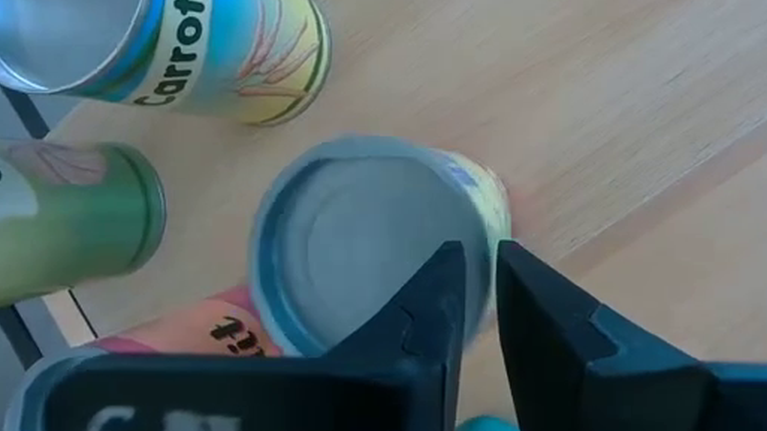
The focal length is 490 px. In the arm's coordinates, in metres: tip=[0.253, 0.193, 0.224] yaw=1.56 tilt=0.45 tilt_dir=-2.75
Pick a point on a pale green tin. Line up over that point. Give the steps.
Pale green tin: pixel (56, 225)
Going straight down, the gripper lands at: (498, 237)
Gap right in the image ≈ -0.169 m
Gap up in the image ≈ 0.006 m
Image right, in the arm's axes = (cos(yaw), sin(yaw)) = (cos(1.56), sin(1.56)) = (0.011, 1.000)
Image up, in the arm's axes = (-sin(yaw), cos(yaw)) = (-1.000, 0.011)
Move = gap right × image right + gap up × image up = -0.169 × (0.011, 1.000) + 0.006 × (-1.000, 0.011) = (-0.008, -0.169) m
Goal = tip + move = (0.253, 0.193) + (-0.008, -0.169) = (0.245, 0.024) m
Length of the move = √((-0.008)² + (-0.169)²) = 0.169 m
Already lined up (within 0.02 m)? 0.169 ≥ 0.02, so no
